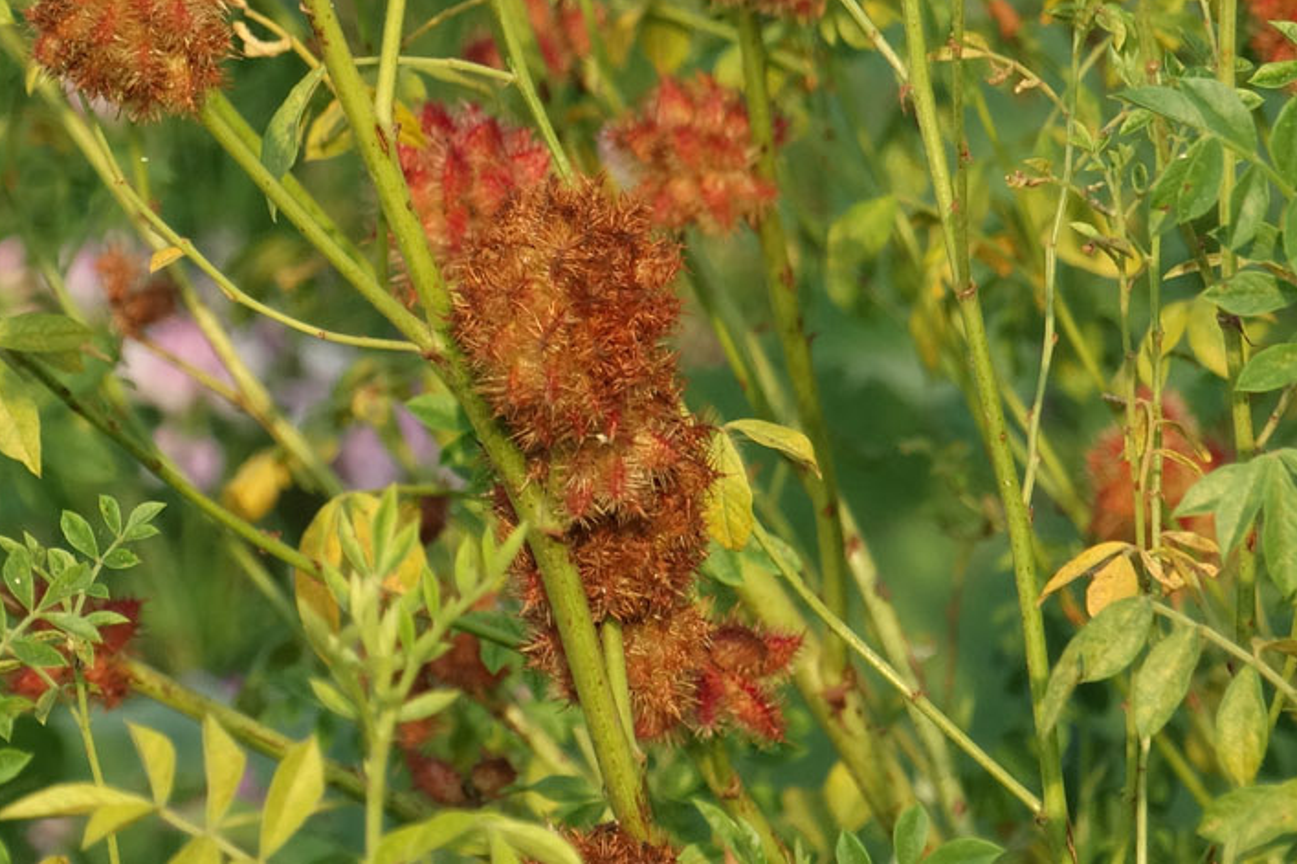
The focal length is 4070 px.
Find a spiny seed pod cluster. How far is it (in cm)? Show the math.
Location: (598, 415)
Opposite edges: (487, 118), (712, 729)
Size in the image = √((712 - 487)² + (729 - 118)²) = 651 px
Actual size ≈ 8.4 cm
Distance from the camera = focal length · actual size / size in the image = 4070 · 8.4 / 651 = 52.5 cm
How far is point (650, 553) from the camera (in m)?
0.53
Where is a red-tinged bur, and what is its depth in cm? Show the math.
Location: (569, 312)
Opposite edges: (553, 182), (584, 441)
Size in the image = √((584 - 553)² + (441 - 182)²) = 261 px
Actual size ≈ 3.3 cm
Distance from the camera = focal length · actual size / size in the image = 4070 · 3.3 / 261 = 51.5 cm
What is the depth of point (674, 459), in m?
0.53
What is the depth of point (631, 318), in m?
0.52
